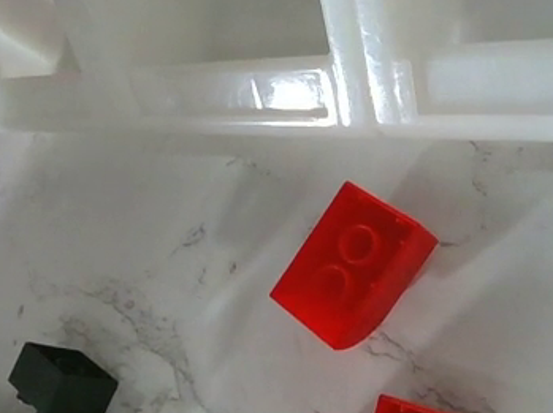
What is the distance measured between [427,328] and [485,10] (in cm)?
11.5

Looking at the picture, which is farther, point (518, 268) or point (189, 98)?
point (189, 98)

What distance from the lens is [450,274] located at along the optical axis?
20.8 cm

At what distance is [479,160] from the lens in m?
0.216

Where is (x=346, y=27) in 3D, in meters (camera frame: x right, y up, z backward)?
(0.020, 0.053, -0.189)

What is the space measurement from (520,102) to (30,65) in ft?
0.912

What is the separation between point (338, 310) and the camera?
0.201 meters

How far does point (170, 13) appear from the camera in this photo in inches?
10.96

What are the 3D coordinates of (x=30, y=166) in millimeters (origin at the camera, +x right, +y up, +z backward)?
(-142, 23, -352)

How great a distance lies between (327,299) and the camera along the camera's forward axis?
0.205 metres

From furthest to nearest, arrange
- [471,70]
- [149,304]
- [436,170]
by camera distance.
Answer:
1. [149,304]
2. [436,170]
3. [471,70]

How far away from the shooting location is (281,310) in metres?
0.237

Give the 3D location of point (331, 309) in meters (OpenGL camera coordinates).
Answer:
(0.018, -0.033, -0.202)

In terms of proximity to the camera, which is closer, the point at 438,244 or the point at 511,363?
the point at 511,363

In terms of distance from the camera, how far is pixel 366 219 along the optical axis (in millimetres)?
206

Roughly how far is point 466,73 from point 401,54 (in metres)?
0.019

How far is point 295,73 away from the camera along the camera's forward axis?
0.211 metres

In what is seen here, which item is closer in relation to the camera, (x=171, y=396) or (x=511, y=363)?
(x=511, y=363)

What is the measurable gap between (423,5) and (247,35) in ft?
0.356

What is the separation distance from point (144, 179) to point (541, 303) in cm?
18.3

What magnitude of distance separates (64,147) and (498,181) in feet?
0.762

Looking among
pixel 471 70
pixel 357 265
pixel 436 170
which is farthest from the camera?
pixel 436 170

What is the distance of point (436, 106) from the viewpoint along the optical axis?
19.0 cm
